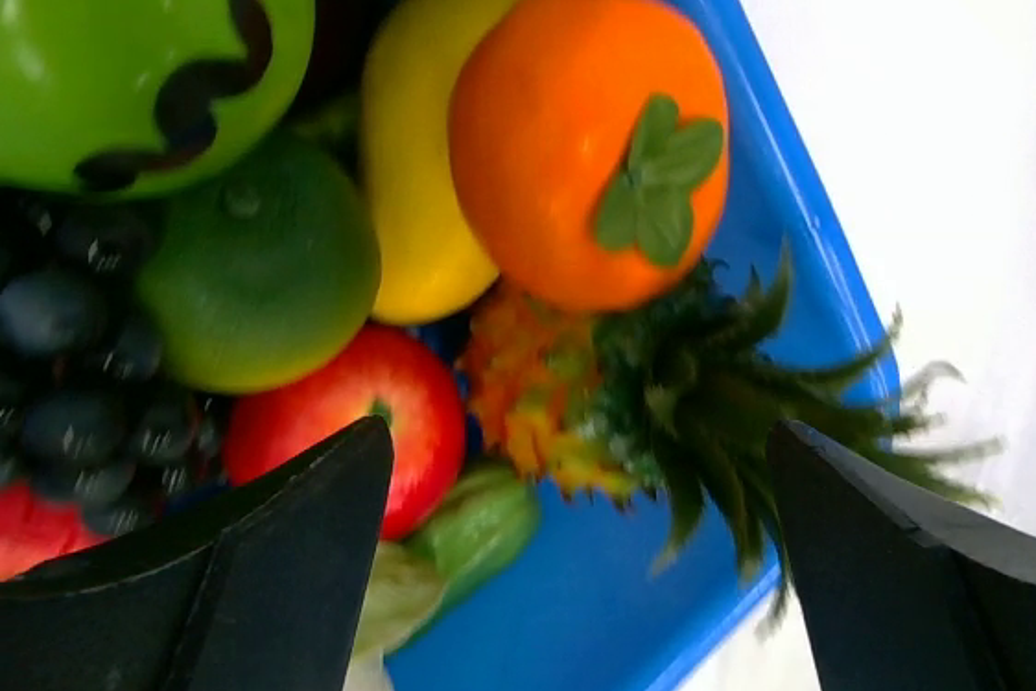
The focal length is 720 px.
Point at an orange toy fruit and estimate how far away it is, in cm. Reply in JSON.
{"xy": [587, 104], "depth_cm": 16.0}
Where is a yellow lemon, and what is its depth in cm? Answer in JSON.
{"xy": [435, 269], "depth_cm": 22.9}
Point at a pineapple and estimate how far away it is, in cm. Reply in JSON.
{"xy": [657, 402], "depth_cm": 18.2}
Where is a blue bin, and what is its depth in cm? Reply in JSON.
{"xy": [546, 669], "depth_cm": 25.0}
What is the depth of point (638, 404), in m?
0.22
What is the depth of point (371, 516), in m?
0.14
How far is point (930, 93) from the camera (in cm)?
40.5
